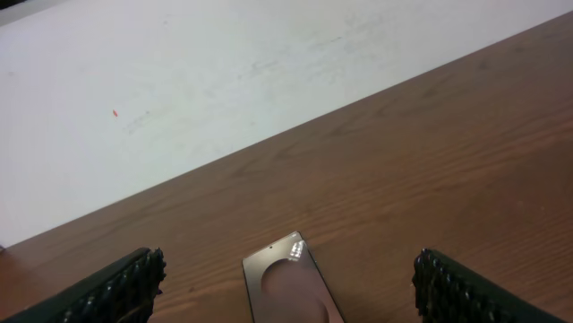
- Depth to the point at 129,247, please.
- approx. 18.0 inches
- In this photo, does the point at 522,293 lie less than 3.8 inches from the point the shot was taken from?
- no
- What's the distance to the point at 124,148 from the camera position?
- approx. 22.8 inches
